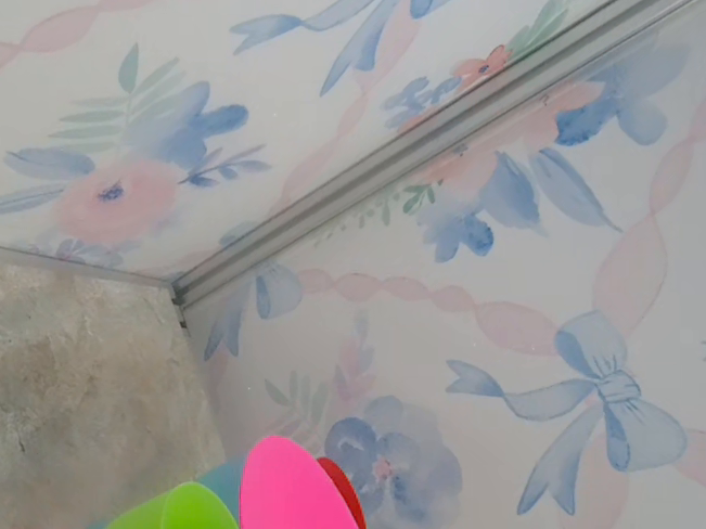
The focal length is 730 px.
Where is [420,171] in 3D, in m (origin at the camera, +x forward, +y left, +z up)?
(0.840, -0.060, 0.087)

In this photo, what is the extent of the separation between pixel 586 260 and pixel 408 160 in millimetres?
192

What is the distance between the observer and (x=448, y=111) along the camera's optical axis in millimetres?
814

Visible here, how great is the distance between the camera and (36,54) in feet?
1.483

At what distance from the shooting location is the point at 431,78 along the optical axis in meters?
0.749

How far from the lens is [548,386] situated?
2.540ft

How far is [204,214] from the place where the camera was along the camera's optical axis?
76.9 centimetres

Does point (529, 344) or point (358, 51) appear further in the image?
point (529, 344)

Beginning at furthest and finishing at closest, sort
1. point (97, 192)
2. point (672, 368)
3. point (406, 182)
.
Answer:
point (406, 182), point (672, 368), point (97, 192)

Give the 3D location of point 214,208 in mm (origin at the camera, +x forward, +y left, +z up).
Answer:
(773, 149, 54)

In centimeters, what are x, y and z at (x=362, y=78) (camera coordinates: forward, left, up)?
(68.9, 0.0, 14.8)

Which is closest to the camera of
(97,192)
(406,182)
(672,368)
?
(97,192)

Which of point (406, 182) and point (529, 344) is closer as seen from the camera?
point (529, 344)

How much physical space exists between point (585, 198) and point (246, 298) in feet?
1.186

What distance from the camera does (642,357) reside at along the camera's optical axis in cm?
75.4

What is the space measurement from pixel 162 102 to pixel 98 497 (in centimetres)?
30.3

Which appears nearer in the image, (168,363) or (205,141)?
(205,141)

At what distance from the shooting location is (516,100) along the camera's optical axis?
0.802m

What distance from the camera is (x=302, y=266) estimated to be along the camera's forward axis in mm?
871

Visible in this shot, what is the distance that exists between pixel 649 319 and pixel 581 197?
12.1cm

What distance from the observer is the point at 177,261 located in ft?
2.777

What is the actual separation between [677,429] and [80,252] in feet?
1.869

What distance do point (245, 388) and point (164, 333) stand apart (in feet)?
0.481
